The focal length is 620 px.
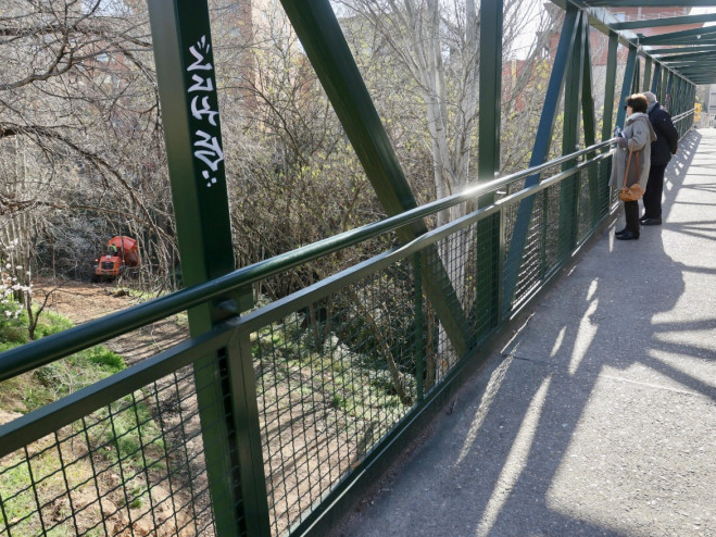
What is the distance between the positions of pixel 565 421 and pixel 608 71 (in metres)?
7.08

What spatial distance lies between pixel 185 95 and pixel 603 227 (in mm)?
7361

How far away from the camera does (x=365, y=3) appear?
8.64m

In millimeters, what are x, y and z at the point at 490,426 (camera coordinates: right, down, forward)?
(707, 842, 3273)

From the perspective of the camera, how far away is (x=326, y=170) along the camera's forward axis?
10.1 metres

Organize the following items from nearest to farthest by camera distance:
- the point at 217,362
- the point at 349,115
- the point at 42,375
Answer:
the point at 217,362, the point at 349,115, the point at 42,375

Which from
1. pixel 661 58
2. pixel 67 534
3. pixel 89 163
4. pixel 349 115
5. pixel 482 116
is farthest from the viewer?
pixel 661 58

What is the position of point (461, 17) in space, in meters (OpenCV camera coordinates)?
(1.48, -3.57, 8.93)

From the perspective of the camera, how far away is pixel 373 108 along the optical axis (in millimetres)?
2983

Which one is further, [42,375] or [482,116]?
[42,375]

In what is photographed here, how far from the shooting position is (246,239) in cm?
1029

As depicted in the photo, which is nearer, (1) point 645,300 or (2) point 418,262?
(2) point 418,262

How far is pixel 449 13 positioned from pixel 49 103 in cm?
544

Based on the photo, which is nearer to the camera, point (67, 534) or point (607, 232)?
point (67, 534)

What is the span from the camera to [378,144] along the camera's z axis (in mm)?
3011

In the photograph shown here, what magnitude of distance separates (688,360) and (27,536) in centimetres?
533

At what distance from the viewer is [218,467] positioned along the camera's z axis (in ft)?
6.62

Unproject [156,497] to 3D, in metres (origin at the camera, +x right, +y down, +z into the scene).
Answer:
(-2.02, 2.30, 6.22)

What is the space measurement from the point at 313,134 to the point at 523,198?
617 cm

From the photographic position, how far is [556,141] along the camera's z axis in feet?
44.9

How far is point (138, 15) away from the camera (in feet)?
21.2

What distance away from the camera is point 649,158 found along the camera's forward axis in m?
7.04

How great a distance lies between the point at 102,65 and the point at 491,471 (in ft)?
20.1
